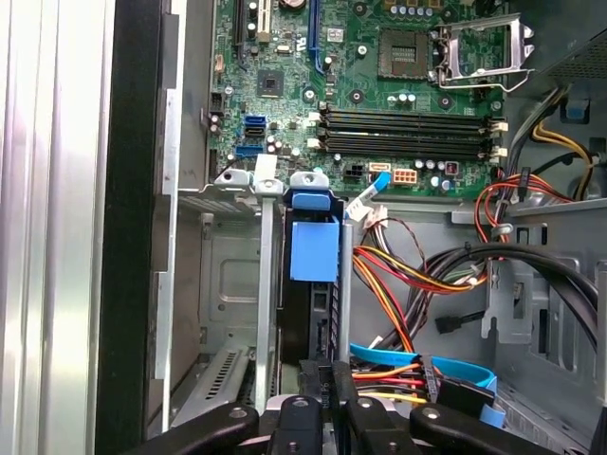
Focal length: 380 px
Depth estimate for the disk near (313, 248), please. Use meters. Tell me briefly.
The distance between the lens and the disk near (313, 248) is 0.169 m.

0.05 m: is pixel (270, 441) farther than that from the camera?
yes

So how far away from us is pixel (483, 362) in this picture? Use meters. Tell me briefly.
The distance from the camera to pixel (483, 362) is 0.330 m.

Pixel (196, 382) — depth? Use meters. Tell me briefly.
Pixel (196, 382) is at a depth of 0.248 m.

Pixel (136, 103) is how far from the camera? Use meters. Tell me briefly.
Pixel (136, 103) lies at roughly 0.151 m from the camera.

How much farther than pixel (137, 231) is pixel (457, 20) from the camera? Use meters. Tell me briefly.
The depth of pixel (457, 20) exceeds that of pixel (137, 231) by 0.167 m.

